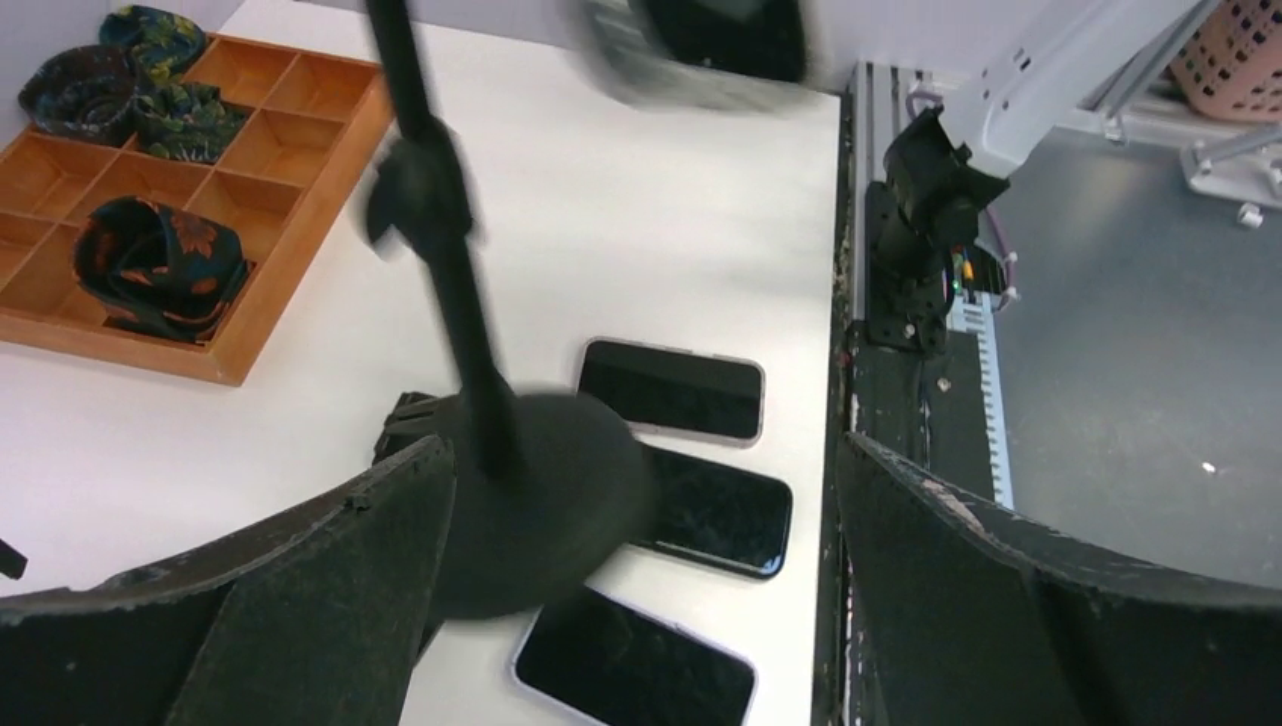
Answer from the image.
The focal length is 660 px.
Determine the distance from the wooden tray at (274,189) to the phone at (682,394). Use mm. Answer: about 392 millimeters
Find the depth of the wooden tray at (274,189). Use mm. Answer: about 559 millimeters
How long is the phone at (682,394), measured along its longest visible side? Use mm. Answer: about 148 millimeters
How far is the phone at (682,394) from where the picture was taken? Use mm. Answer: about 522 millimeters
